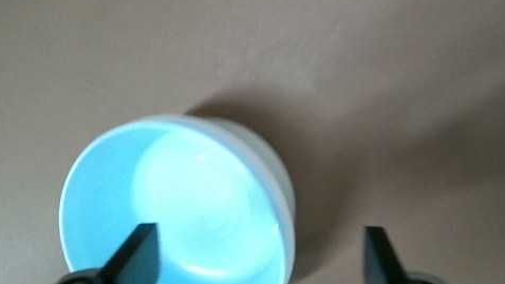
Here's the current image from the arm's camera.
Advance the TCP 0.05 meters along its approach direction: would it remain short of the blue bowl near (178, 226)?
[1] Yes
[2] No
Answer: [1] Yes
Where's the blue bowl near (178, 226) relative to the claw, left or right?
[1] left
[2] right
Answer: [1] left
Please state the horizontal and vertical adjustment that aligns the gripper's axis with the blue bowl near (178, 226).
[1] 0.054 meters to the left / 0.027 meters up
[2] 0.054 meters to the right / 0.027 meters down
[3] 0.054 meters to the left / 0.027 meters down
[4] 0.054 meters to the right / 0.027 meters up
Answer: [3] 0.054 meters to the left / 0.027 meters down
